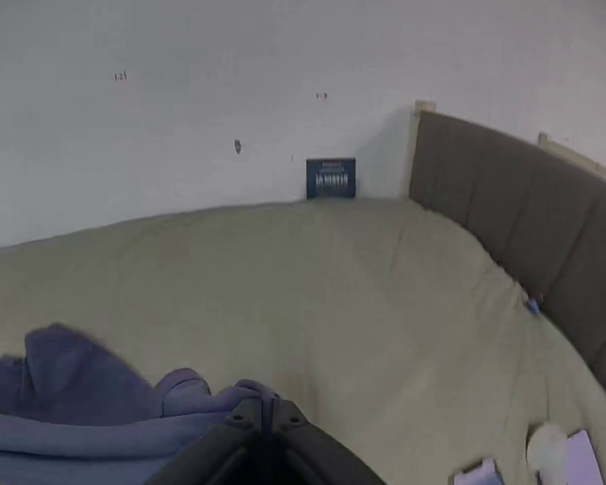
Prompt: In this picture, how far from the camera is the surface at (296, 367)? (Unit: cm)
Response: About 38.0 centimetres.

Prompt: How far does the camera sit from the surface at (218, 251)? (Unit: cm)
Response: About 64.4 centimetres.

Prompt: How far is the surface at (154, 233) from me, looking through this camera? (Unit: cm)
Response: About 72.3 centimetres.

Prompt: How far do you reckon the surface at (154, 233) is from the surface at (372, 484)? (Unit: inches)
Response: About 31.3 inches.

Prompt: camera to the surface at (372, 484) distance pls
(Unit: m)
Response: About 0.052 metres.

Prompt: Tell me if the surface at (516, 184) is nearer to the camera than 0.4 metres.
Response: Nope.

